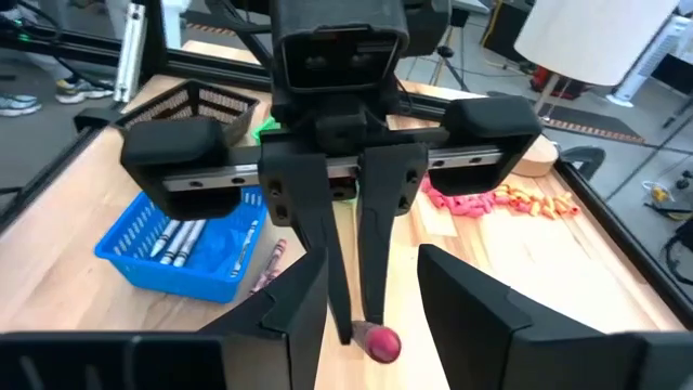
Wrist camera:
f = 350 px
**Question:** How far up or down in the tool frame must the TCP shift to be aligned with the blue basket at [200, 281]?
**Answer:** 10.5 centimeters down.

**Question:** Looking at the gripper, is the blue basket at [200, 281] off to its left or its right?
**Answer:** Left.

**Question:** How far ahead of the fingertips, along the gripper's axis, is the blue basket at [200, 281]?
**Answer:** Roughly 14.1 centimeters.

